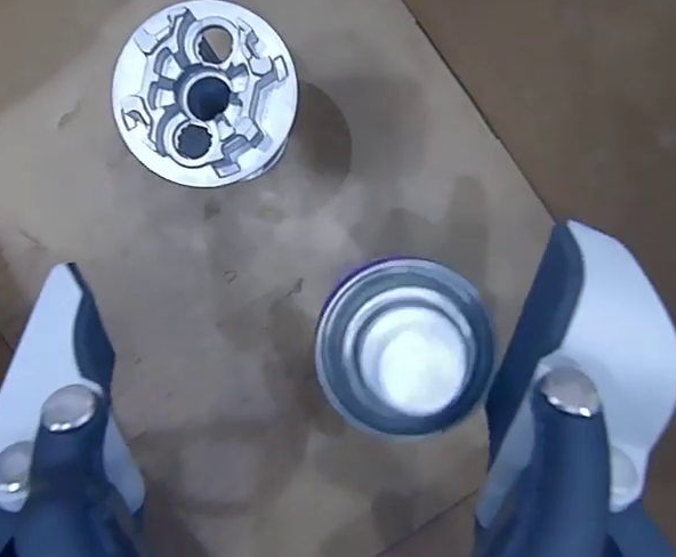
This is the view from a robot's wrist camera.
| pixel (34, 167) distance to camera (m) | 0.228 |
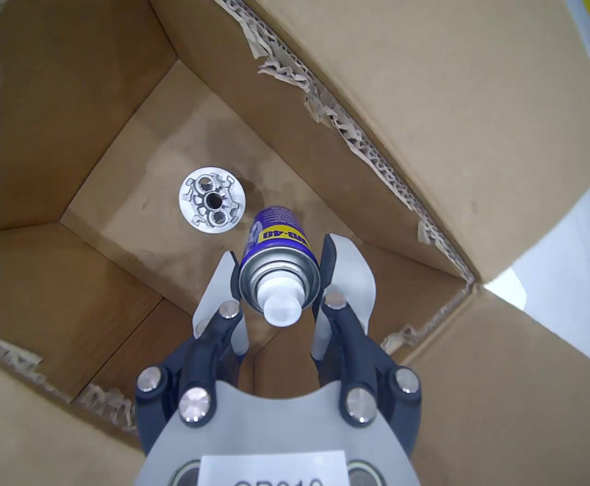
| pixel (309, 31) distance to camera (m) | 0.087 |
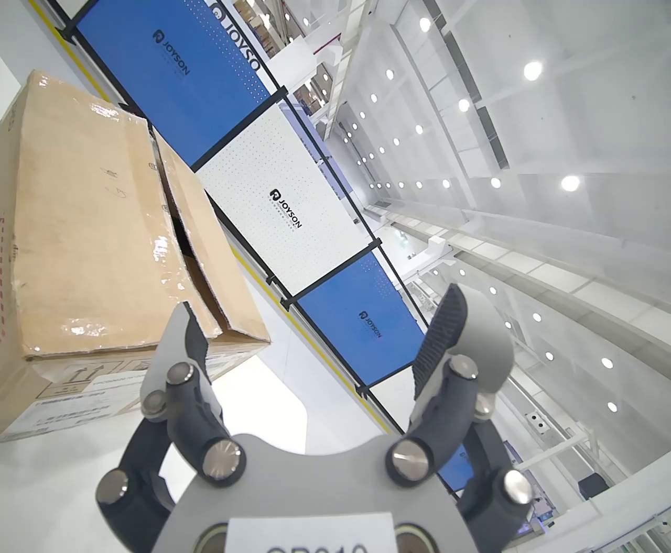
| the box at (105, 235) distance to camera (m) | 0.198 |
